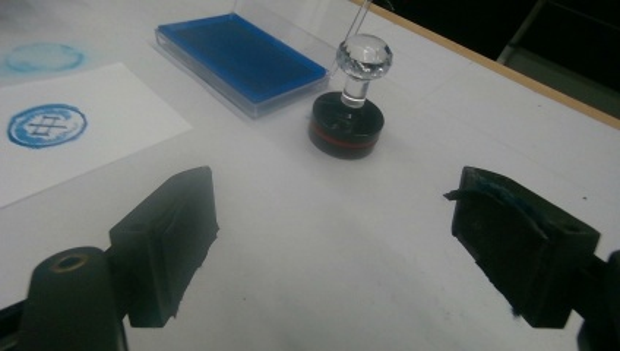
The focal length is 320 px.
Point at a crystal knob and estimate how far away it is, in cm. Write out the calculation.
Pixel: (364, 53)
Edges: (336, 52), (373, 79)
Size in the image = √((373 − 336)² + (79 − 52)²) = 46 px
True size ≈ 2.9 cm
Distance = focal length × true size / size in the image = 320 × 2.9 / 46 = 20.2 cm
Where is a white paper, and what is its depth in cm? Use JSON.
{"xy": [130, 119], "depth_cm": 21.5}
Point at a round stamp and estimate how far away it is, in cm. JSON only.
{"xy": [46, 126], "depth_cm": 19.6}
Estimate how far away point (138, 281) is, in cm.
6.4
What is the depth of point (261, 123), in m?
0.238
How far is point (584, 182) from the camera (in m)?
0.268
